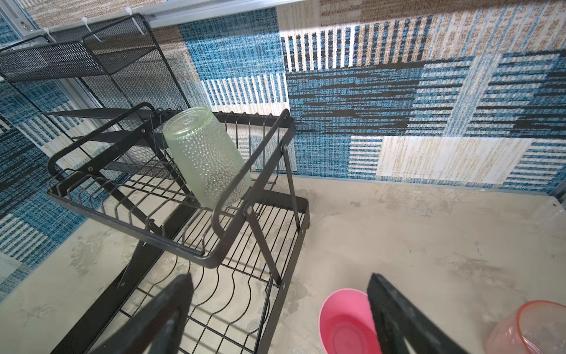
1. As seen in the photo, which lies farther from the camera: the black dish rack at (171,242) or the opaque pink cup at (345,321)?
The opaque pink cup.
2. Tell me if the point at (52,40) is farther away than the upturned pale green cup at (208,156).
Yes.
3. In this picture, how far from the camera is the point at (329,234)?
41.8 cm.
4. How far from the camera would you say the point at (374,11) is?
31.7 cm.
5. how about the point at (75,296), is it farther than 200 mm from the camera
Yes.
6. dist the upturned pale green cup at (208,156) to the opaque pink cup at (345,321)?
30.6 cm.
